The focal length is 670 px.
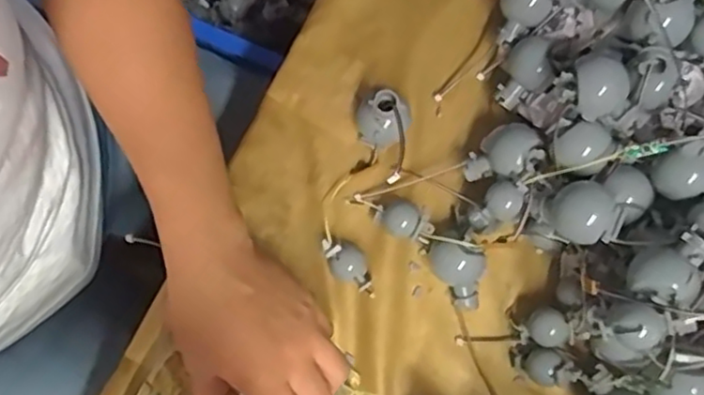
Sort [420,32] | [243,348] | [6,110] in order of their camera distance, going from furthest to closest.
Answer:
1. [420,32]
2. [243,348]
3. [6,110]

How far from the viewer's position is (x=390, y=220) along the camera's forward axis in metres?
0.447

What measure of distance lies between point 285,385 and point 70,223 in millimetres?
190

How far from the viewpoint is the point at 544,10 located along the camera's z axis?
18.08 inches

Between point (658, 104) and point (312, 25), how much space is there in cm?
24.1

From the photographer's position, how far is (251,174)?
1.518 feet

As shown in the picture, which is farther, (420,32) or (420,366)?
(420,32)

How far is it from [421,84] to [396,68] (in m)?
0.022

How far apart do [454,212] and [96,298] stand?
0.282 metres

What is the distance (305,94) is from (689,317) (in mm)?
281

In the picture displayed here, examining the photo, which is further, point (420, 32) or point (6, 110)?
point (420, 32)

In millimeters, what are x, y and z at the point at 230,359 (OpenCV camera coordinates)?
(-64, 86, 356)

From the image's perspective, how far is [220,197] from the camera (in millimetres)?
372

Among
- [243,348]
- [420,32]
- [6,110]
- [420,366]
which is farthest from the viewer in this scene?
[420,32]

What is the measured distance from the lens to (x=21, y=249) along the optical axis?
15.69 inches

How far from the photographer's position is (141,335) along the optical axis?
1.450ft

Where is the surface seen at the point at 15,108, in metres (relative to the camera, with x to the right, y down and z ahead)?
(-0.141, -0.037, 0.281)

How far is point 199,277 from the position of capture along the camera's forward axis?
35.9 cm

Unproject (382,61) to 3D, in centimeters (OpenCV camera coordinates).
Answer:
(2.2, -9.8, 48.3)

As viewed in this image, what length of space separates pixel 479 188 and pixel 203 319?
0.200 m

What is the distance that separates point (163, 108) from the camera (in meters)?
0.363

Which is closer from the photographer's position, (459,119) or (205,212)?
(205,212)

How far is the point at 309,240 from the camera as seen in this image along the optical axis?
0.456 meters
